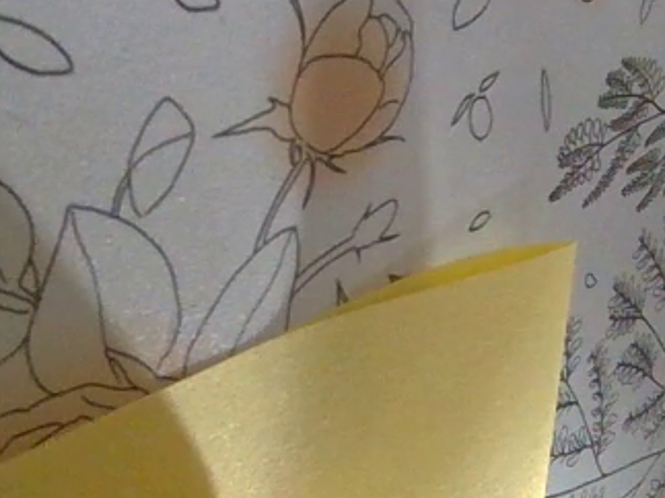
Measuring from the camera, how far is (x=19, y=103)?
59 mm

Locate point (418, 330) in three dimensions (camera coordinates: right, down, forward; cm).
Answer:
(1.1, 1.0, 10.1)

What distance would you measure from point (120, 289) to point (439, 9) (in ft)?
0.16

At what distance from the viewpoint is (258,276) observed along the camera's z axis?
81mm

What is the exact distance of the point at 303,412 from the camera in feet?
0.29

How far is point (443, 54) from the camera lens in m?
0.09

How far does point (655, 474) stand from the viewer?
17.9 centimetres

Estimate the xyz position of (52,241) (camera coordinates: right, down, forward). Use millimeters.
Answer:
(-23, -1, 64)

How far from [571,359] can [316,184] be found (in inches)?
2.77

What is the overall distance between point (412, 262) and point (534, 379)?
3.8 cm

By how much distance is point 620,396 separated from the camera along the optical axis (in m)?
0.15

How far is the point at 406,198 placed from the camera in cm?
9.5

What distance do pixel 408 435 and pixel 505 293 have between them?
0.03 m

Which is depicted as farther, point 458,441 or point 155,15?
point 458,441

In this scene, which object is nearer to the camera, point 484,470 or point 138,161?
point 138,161

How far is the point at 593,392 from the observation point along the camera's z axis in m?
0.14

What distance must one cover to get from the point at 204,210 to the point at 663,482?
0.495 ft

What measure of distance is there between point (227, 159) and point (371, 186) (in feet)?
0.07

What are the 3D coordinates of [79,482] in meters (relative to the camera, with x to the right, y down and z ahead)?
(-0.023, 0.021, 0.070)

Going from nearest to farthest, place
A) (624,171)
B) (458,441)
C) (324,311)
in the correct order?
1. (324,311)
2. (458,441)
3. (624,171)

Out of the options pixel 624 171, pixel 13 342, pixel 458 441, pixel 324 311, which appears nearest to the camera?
pixel 13 342

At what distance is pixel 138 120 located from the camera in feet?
0.22
